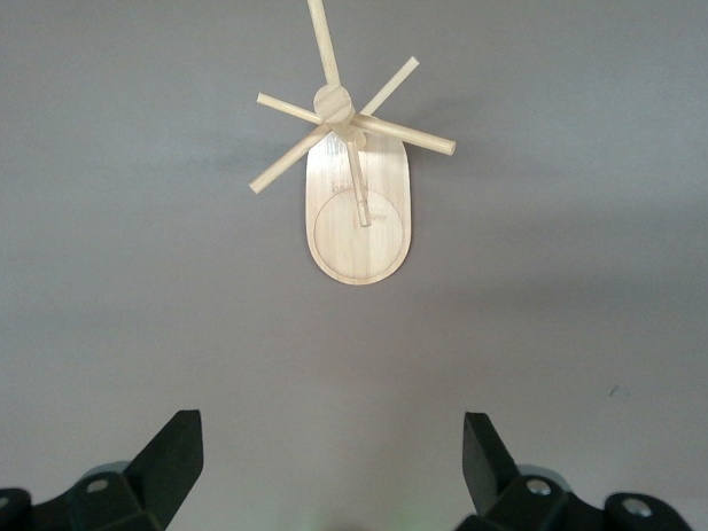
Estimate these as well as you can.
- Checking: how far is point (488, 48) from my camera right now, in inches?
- It's roughly 21.6 in from the lens.
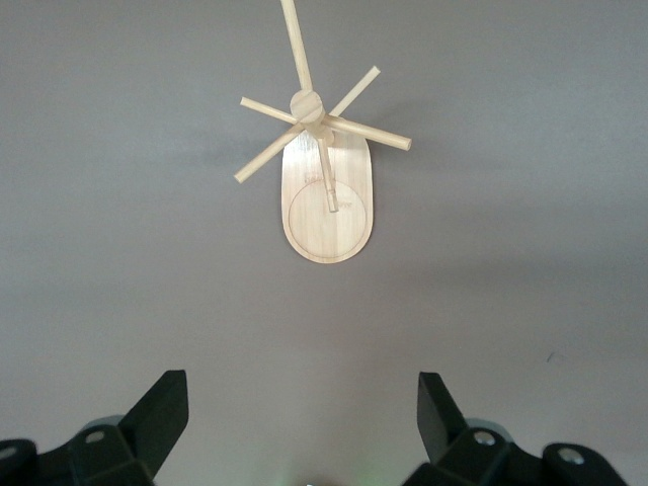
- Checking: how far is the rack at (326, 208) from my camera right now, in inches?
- It's roughly 23.5 in from the lens.
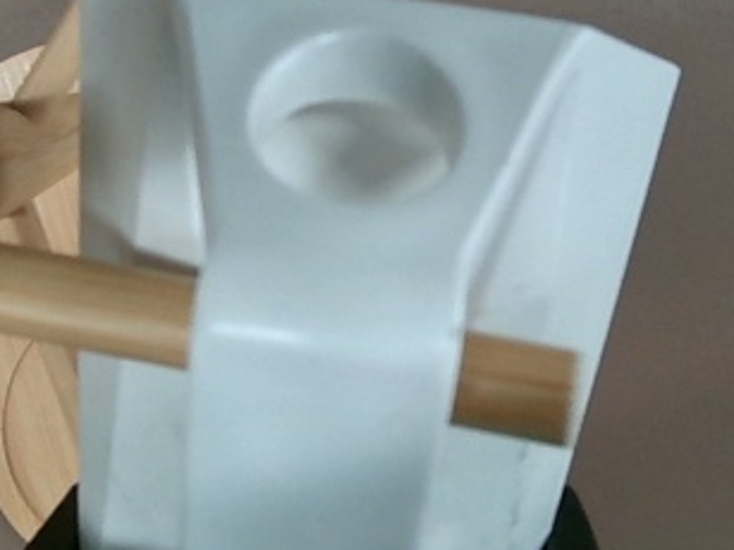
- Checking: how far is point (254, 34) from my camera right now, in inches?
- It's roughly 4.5 in from the lens.
